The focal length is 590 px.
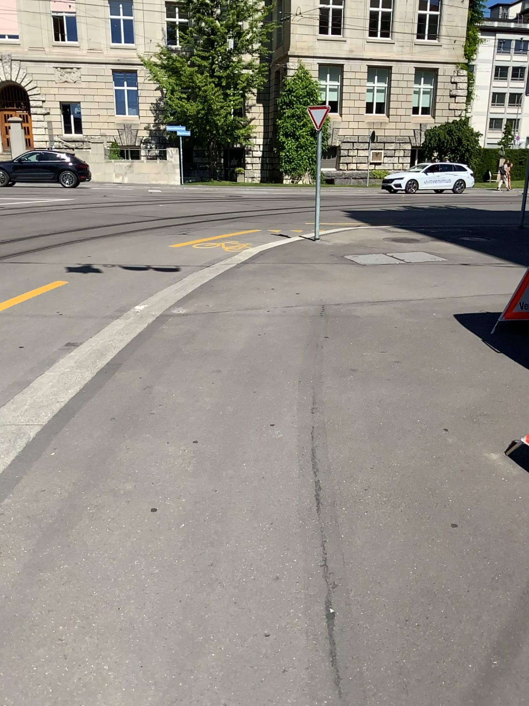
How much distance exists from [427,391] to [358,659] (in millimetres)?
2171

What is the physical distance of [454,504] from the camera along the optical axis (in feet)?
8.23

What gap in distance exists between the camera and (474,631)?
185 cm

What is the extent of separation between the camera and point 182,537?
90.7 inches

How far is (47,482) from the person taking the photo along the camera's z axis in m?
2.71

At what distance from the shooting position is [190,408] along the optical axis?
11.3 feet

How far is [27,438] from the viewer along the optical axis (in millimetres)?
3150

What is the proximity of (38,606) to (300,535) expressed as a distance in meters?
0.97

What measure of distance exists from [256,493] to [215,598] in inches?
26.1

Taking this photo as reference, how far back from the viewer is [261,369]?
403 centimetres

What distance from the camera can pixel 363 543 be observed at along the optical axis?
7.45 ft

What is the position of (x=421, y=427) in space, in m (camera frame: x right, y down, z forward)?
(0.86, 0.42, 3.22)

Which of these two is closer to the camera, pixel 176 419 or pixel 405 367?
pixel 176 419

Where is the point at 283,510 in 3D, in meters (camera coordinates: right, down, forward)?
(0.08, 0.67, 2.48)

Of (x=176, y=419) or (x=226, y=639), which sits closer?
(x=226, y=639)

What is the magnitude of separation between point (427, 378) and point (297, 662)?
2481 millimetres

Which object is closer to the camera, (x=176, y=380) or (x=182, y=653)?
(x=182, y=653)

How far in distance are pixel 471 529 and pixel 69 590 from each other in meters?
1.54

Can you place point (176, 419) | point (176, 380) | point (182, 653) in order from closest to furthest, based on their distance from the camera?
point (182, 653), point (176, 419), point (176, 380)

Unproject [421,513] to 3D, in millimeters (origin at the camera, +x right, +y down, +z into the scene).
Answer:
(653, 678, 2457)

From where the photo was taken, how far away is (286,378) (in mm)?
3889

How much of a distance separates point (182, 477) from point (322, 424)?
89 cm

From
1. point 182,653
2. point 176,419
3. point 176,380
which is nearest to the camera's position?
point 182,653
